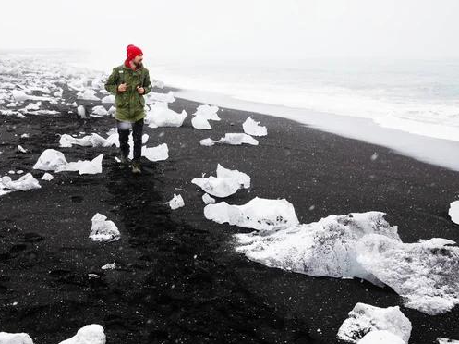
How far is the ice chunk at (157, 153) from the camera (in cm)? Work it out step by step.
Endpoints: (141, 155), (169, 151)
True size ≈ 39.3 cm
Size in the image = √((169 − 141)² + (155 − 151)²) = 28 px
Focal length ≈ 400 px
Distance = focal length × true size ÷ size in the image = 400 × 39.3 ÷ 28 = 561.4 cm
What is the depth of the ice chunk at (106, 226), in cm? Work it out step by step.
Endpoints: (88, 235), (120, 235)
True size ≈ 25.9 cm
Size in the image = 120 − 88 = 32 px
Distance = focal length × true size ÷ size in the image = 400 × 25.9 ÷ 32 = 323.8 cm
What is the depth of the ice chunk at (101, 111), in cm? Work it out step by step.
Endpoints: (91, 111), (108, 111)
True size ≈ 36.5 cm
Size in the image = 108 − 91 = 17 px
Distance = focal length × true size ÷ size in the image = 400 × 36.5 ÷ 17 = 858.8 cm
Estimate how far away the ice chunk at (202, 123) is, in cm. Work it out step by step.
Endpoints: (191, 123), (209, 123)
True size ≈ 36.9 cm
Size in the image = 209 − 191 = 18 px
Distance = focal length × true size ÷ size in the image = 400 × 36.9 ÷ 18 = 820.0 cm
